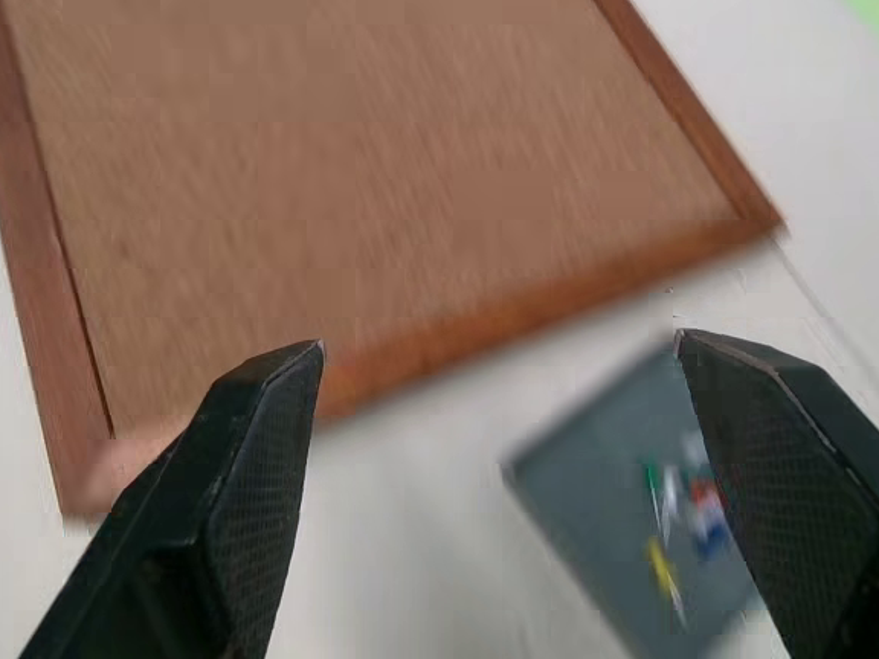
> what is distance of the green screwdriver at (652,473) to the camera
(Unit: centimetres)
About 22.1 cm
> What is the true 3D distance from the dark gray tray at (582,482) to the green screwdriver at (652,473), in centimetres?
About 2.8 cm
